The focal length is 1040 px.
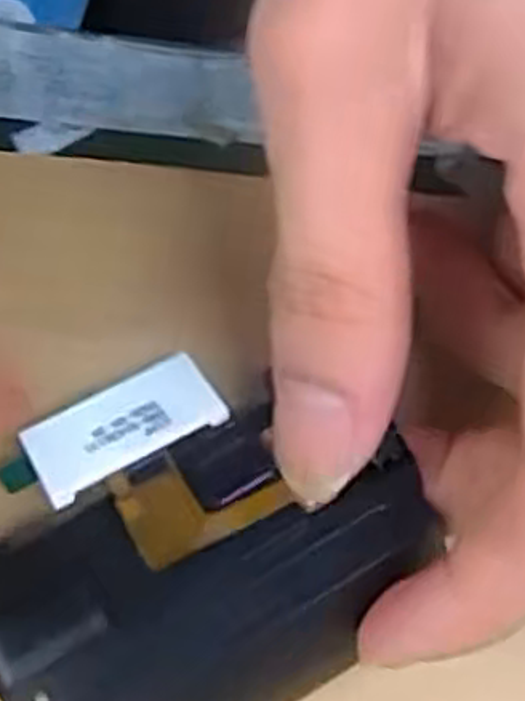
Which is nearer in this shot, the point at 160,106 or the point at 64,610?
the point at 64,610

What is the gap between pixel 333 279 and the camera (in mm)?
144

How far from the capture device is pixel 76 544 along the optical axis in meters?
0.162

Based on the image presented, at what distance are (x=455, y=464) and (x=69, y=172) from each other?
89mm

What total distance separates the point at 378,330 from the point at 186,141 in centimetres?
6.9

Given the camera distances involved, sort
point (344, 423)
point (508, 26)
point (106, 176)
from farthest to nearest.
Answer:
point (106, 176)
point (344, 423)
point (508, 26)

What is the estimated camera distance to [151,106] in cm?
19.8

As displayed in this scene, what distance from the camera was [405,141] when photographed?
0.142 meters

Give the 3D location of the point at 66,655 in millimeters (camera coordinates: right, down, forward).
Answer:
(-29, 45, 154)

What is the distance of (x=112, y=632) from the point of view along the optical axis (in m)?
0.155

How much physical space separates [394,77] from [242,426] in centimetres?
6.1

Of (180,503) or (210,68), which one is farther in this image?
(210,68)

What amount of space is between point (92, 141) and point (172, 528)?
0.079m

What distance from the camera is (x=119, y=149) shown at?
0.196m

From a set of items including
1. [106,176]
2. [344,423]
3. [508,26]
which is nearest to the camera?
[508,26]

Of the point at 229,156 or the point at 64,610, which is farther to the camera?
the point at 229,156

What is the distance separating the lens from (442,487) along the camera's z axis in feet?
0.538

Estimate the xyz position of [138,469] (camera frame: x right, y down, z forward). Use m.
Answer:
(-0.020, 0.019, 0.165)

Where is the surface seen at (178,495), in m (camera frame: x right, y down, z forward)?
(-0.013, 0.022, 0.161)

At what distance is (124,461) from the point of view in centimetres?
16.6

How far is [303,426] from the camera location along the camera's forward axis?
0.512 ft

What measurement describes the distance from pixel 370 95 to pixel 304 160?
0.040ft
